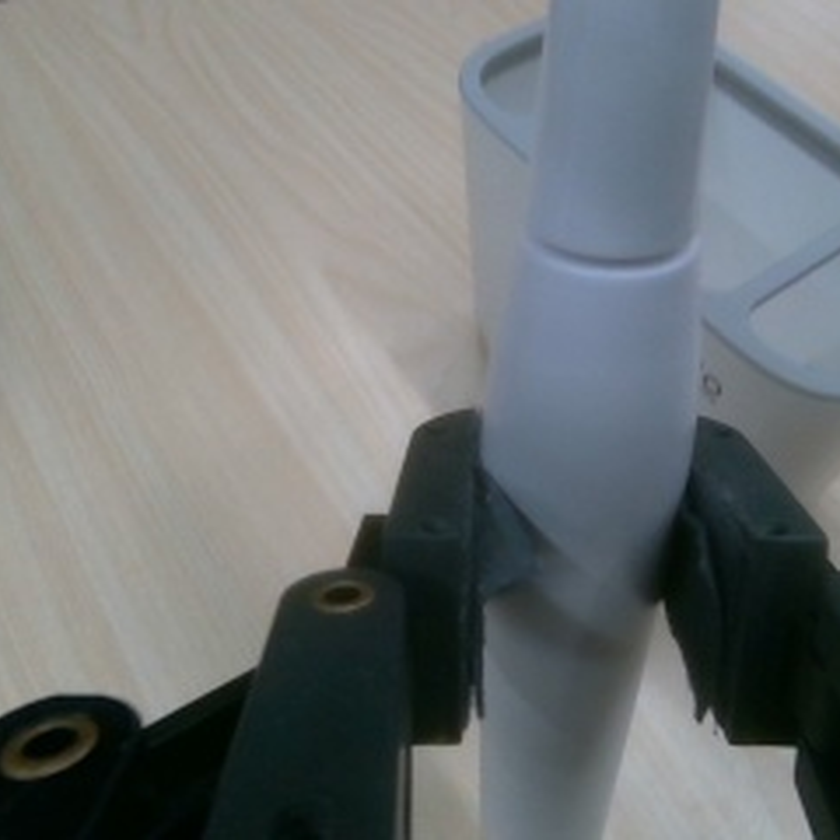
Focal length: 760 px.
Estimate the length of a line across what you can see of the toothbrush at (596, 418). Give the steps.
Real size ≈ 2.4 cm
Edges: (484, 413), (693, 424)
Size in pixels = √((693 - 484)² + (424 - 413)²) = 209 px
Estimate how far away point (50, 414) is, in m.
0.29
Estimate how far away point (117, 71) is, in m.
0.39
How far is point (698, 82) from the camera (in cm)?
6.8
